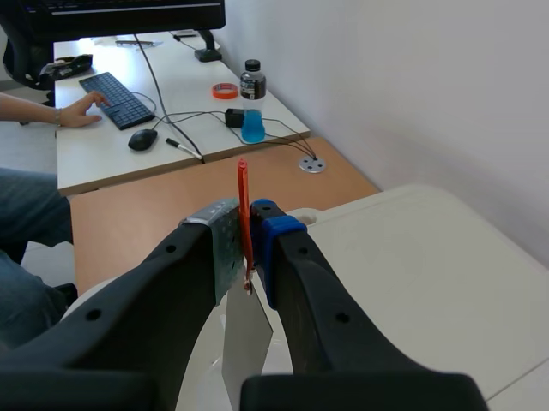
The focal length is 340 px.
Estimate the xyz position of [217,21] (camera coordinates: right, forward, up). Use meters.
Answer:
(-0.222, 1.185, 0.648)

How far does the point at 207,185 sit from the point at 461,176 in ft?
1.856

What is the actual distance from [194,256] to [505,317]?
39.3 centimetres

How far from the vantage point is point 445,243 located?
1.429ft

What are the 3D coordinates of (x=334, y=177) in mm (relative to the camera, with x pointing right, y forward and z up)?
(144, 879, 68)

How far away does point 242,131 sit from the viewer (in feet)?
3.207

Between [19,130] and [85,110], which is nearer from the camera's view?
[85,110]

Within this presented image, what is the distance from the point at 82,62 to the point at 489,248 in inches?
56.16

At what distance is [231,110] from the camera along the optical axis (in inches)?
39.91

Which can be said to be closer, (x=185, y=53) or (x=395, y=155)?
(x=395, y=155)

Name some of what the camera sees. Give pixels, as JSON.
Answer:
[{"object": "orange handle", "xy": [242, 183]}]

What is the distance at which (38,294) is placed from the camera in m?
0.853

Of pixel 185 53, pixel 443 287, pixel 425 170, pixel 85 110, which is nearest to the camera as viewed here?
pixel 443 287

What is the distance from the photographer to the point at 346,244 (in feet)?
1.401

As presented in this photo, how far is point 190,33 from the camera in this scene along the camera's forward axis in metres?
1.637

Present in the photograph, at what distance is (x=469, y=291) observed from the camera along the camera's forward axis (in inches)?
15.06

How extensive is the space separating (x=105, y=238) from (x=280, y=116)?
640mm

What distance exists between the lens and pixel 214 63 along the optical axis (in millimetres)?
1385
